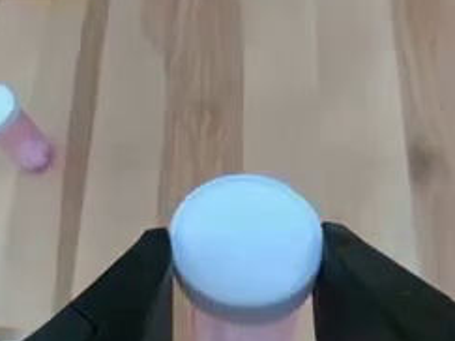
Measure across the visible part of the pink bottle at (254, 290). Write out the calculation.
Real span ≈ 2.0 cm
Edge pixels: (188, 296), (312, 285)
Apparent span = √((312 - 188)² + (296 - 285)²) = 124 px
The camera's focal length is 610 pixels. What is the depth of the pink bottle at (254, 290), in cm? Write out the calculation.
Depth = focal length × real span / apparent span = 610 × 2.0 / 124 = 9.8 cm
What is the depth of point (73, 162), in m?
0.359
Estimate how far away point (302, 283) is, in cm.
9.7
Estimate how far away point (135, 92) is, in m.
0.371
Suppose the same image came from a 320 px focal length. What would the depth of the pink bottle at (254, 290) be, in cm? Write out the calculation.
Depth = focal length × real span / apparent span = 320 × 2.0 / 124 = 5.2 cm
